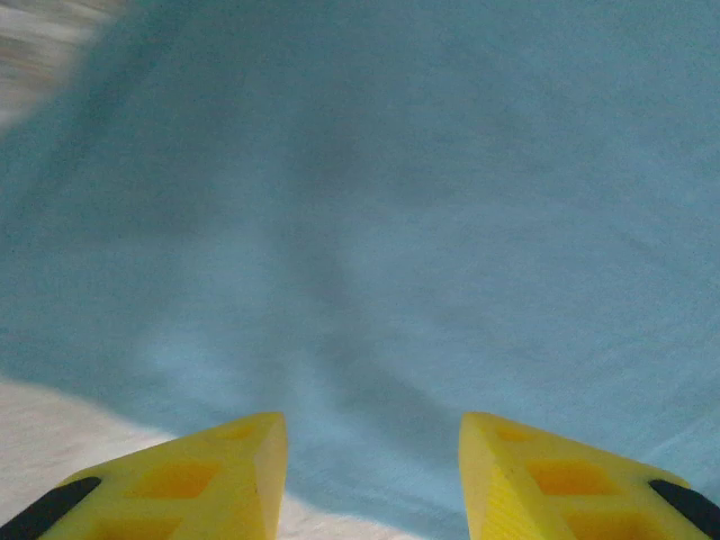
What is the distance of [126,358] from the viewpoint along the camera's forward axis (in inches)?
5.74

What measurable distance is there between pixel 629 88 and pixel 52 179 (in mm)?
175

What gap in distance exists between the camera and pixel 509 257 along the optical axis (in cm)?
15.4

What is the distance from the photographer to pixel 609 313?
170mm

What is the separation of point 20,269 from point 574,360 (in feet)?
0.641

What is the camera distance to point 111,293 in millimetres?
137

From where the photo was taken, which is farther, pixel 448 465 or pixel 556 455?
pixel 448 465

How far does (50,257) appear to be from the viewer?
0.426ft

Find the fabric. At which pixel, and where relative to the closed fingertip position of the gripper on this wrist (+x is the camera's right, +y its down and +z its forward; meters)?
(370, 225), offset (0.000, -0.049, 0.049)

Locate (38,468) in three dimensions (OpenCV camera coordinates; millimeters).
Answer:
(-117, 71, 157)

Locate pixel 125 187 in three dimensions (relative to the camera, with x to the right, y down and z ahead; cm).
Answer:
(-6.9, -2.4, 12.6)

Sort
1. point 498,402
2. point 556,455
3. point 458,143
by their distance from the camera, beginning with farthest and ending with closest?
point 498,402
point 458,143
point 556,455

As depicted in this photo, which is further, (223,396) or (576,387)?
(576,387)

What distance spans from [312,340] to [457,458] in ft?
0.282

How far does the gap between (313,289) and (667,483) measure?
107 mm

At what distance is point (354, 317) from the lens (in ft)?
0.503

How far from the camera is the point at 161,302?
140 mm

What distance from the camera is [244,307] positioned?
5.74 inches
